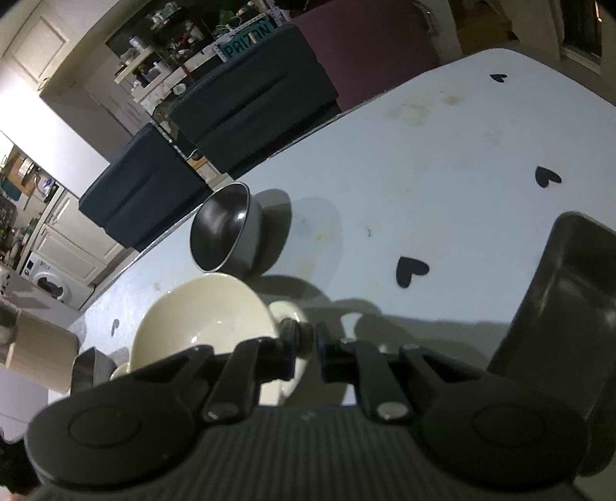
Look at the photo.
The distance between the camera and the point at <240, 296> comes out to 19 centimeters.
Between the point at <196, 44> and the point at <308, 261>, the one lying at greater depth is the point at <196, 44>.
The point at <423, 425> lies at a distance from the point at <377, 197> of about 23 centimeters.
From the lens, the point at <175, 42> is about 124 centimeters away.
